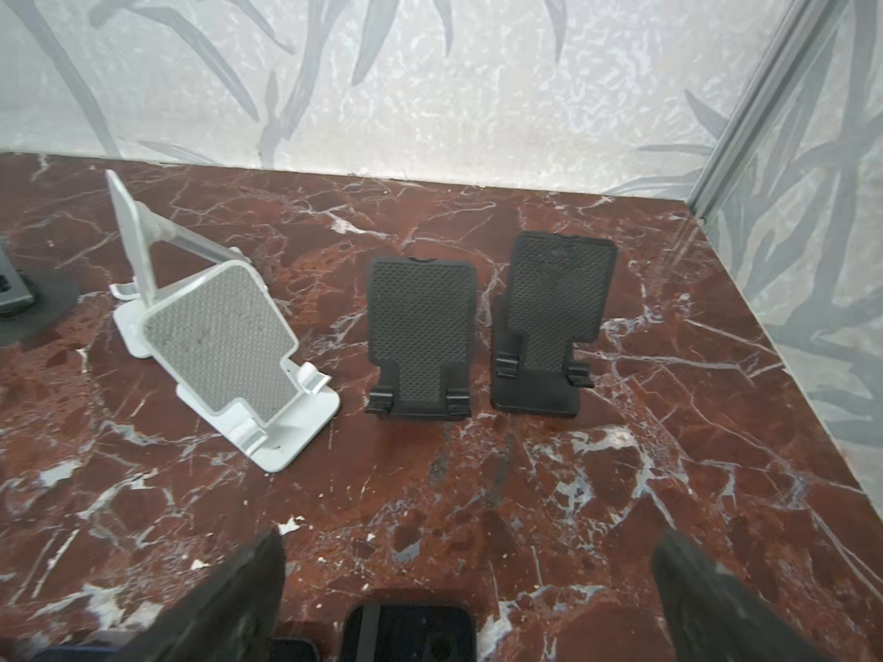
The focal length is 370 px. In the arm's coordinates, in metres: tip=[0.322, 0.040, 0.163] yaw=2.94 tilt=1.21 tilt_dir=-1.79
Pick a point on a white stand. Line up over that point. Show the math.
White stand: pixel (274, 442)
Where the gripper would land: (453, 630)
Offset right in the image ≈ -0.126 m
Offset up in the image ≈ 0.094 m
Image right, in the arm's axes = (cos(yaw), sin(yaw)) = (cos(2.94), sin(2.94)) = (-0.980, 0.200)
Image up, in the arm's axes = (-sin(yaw), cos(yaw)) = (-0.200, -0.980)
Move = offset right × image right + offset up × image up = -0.126 × (-0.980, 0.200) + 0.094 × (-0.200, -0.980) = (0.105, -0.117) m
New position = tip + move = (0.322, 0.040) + (0.105, -0.117) = (0.427, -0.077) m
Length of the move = √(0.105² + (-0.117)²) = 0.157 m
Lined up before the move (within 0.02 m)? 0.157 ≥ 0.02, so no
